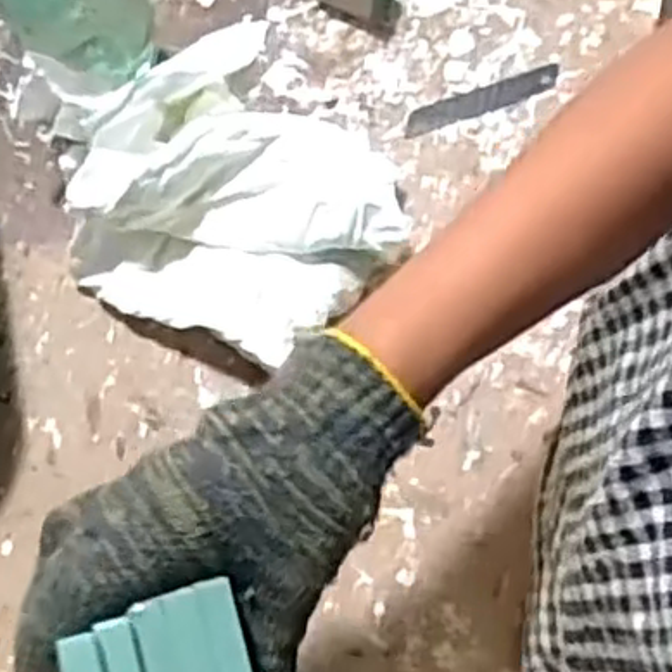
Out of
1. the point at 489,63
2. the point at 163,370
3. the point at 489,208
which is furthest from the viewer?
the point at 489,63

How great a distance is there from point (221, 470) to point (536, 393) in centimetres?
26.1

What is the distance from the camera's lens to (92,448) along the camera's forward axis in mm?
577

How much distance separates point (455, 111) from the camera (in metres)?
0.645

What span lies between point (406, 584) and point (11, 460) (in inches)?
8.97

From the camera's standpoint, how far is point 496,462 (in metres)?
0.565

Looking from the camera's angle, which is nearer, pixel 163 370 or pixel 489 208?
pixel 489 208

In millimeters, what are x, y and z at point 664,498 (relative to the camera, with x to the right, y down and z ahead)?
(93, 46, 305)

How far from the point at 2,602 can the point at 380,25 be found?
0.419m

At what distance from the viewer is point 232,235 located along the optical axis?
58.5 cm

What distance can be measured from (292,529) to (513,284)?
129 mm

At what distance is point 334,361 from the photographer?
38.2 cm

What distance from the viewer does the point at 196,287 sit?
578 mm

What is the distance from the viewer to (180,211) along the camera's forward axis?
22.91 inches

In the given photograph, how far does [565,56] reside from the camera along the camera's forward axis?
65.6 centimetres

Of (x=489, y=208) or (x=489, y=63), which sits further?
(x=489, y=63)

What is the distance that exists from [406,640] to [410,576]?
33 millimetres

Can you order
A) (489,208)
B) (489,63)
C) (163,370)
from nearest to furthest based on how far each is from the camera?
(489,208) < (163,370) < (489,63)

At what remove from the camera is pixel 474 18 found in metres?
0.669

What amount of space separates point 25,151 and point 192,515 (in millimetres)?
375

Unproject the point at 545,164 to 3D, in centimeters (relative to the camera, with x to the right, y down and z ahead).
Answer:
(8.1, -6.7, 41.4)

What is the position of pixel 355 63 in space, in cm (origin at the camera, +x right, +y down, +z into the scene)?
(1.1, -17.4, 66.3)
